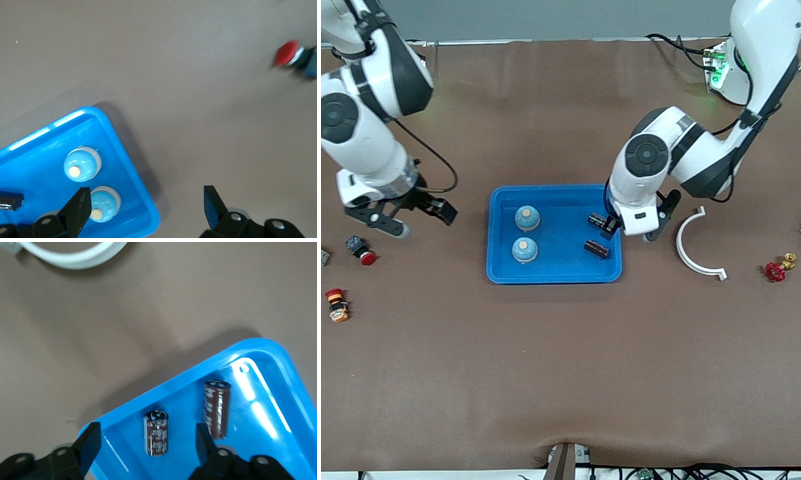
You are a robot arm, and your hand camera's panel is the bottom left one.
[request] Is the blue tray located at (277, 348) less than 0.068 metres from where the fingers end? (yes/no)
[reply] No.
